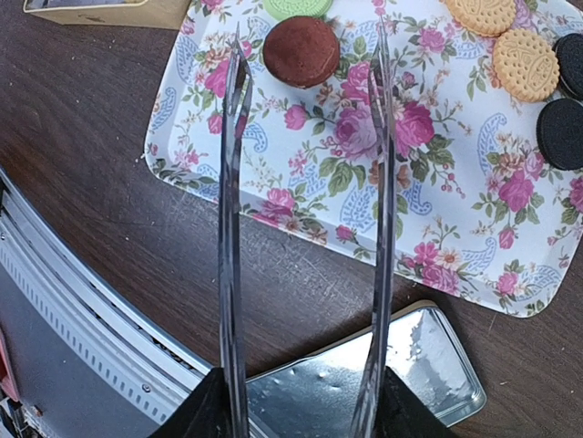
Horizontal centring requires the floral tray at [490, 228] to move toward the left.
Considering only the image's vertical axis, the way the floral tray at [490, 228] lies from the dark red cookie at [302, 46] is down.
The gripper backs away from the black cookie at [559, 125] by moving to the left.
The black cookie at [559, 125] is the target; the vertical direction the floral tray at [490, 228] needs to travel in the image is up.
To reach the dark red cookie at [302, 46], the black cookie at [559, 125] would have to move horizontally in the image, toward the left.
